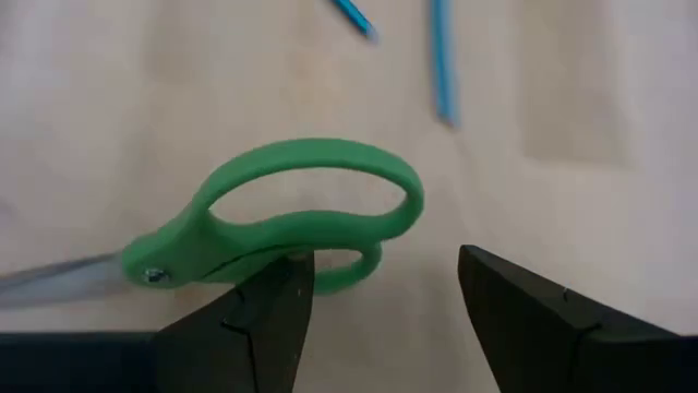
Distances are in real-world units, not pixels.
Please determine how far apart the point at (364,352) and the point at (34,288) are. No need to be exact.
approx 0.09 m
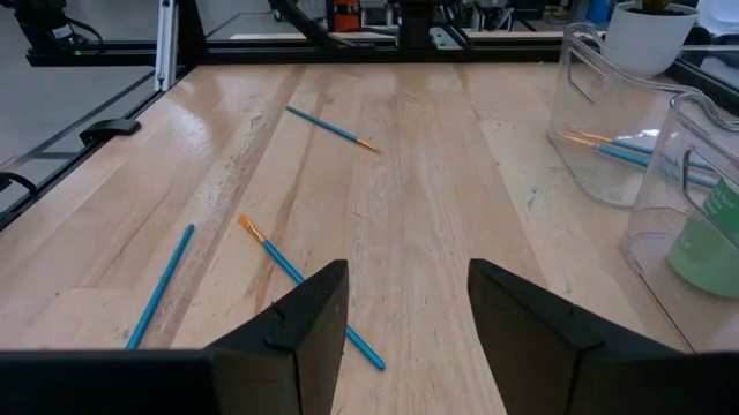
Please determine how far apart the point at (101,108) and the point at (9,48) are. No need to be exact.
approx 1.67 m
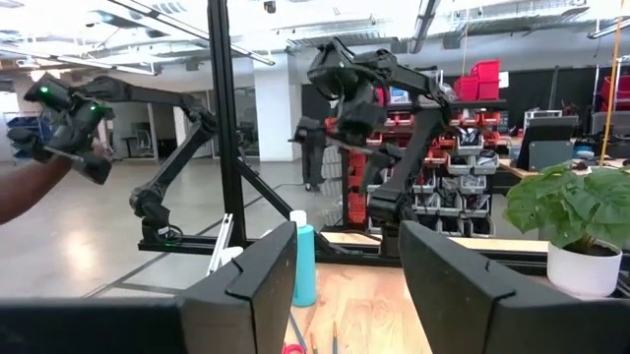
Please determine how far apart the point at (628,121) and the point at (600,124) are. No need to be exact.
approx 0.18 m
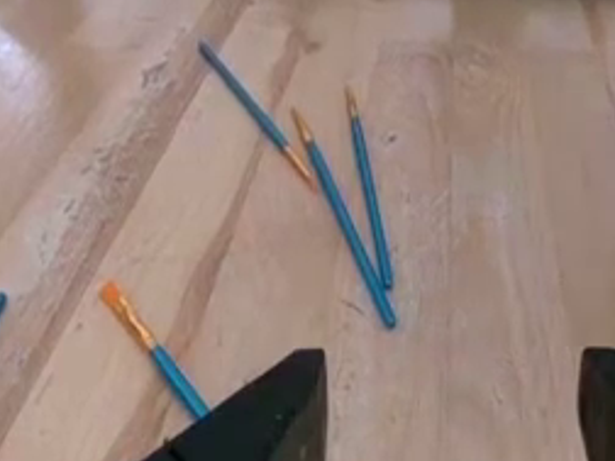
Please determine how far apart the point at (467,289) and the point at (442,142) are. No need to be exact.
approx 0.12 m
